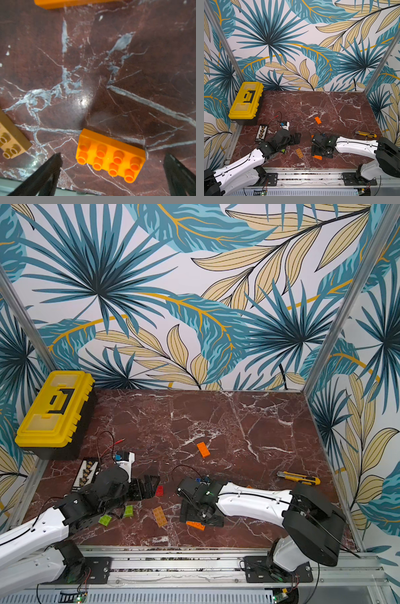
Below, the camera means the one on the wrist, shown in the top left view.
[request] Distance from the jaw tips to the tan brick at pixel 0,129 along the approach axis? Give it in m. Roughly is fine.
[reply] 0.03 m
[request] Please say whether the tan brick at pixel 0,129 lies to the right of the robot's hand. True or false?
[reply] false
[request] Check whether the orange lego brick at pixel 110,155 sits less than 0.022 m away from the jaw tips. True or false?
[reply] true
